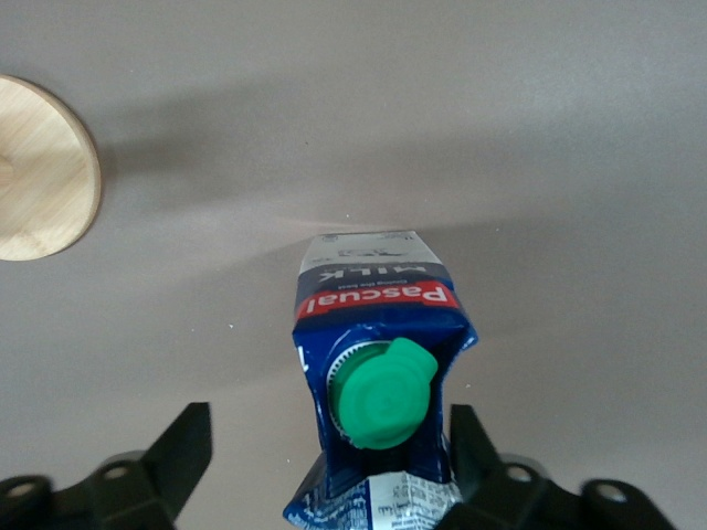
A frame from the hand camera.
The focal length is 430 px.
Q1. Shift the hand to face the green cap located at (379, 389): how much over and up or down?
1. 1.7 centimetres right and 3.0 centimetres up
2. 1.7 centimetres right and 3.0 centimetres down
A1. 1.

